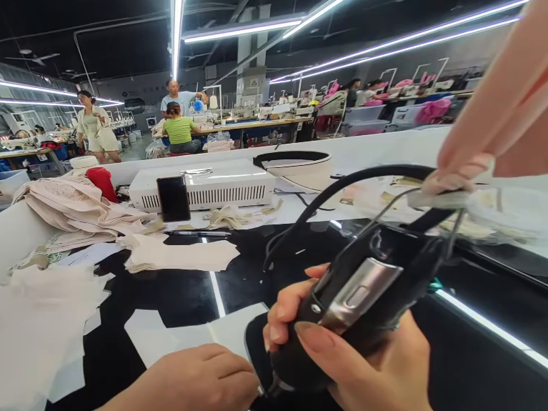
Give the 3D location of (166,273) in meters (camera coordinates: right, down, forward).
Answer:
(-0.180, 0.164, 0.363)

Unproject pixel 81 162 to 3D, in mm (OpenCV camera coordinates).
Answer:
(-588, -207, 565)

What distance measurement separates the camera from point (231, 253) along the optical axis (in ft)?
1.418

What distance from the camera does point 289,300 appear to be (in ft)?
0.559

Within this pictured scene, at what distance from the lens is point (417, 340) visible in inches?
6.60

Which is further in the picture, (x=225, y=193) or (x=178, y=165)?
(x=178, y=165)

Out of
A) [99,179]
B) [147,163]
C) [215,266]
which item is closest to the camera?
[215,266]

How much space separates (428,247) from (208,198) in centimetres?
53.6

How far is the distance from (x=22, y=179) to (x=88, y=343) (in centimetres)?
236.0

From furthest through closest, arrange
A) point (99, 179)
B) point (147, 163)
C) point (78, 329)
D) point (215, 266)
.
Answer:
point (147, 163), point (99, 179), point (215, 266), point (78, 329)

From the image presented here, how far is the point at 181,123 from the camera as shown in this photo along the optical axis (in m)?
2.571

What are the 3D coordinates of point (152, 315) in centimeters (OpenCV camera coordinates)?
(-15.6, 20.8, 26.4)

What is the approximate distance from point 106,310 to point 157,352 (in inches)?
4.53

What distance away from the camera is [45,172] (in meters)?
2.436

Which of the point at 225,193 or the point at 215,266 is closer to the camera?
the point at 215,266

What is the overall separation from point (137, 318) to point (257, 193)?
50.5 centimetres

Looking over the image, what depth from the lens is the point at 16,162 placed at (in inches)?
84.94

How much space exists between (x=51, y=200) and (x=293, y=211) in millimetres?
604

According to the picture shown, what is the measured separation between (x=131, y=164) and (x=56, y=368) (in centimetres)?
74.3

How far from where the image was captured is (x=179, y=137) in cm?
258.2

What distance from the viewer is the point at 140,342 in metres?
0.221

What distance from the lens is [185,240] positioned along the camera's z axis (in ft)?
1.515

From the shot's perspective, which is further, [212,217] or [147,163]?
[147,163]
